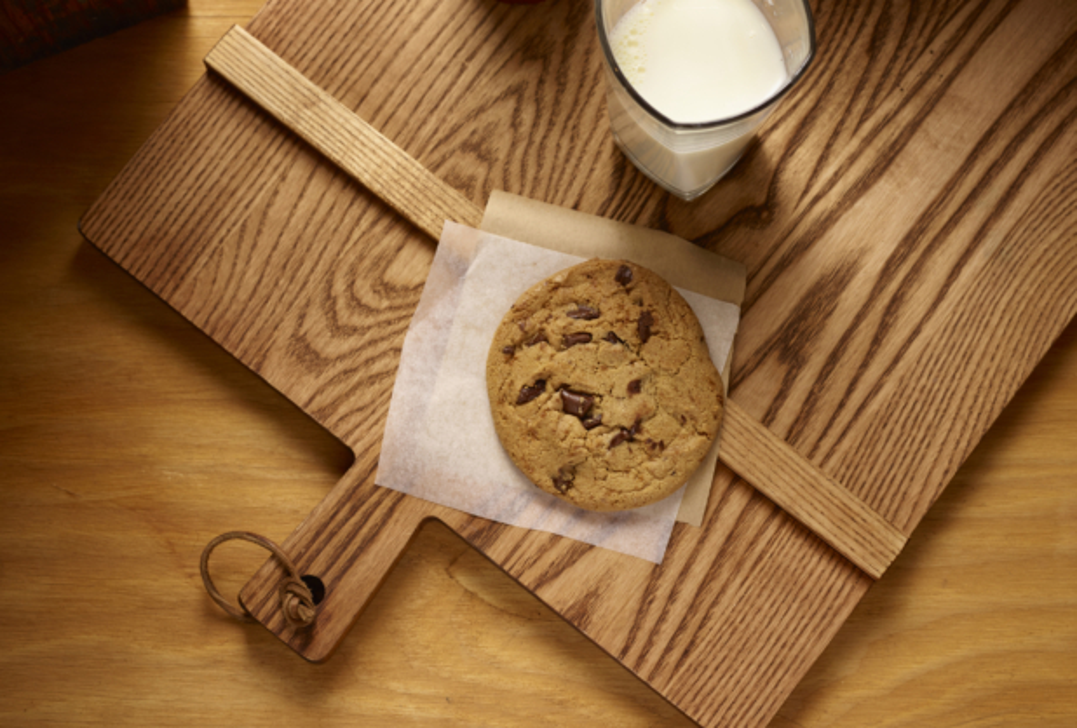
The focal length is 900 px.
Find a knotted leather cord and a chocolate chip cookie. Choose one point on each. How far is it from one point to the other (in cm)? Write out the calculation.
Knotted leather cord: at (286, 589), depth ≈ 34.2 cm
Chocolate chip cookie: at (603, 385), depth ≈ 34.6 cm
Difference in the image plane ≈ 14.4 cm
Depth difference = 34.6 − 34.2 = 0.4 cm
Straight-line distance = √(difference in the image plane² + depth difference²) = √(14.4² + 0.4²) = 14.4 cm
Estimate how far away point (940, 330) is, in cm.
35.8
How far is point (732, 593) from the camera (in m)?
0.350
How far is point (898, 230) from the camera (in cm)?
36.0
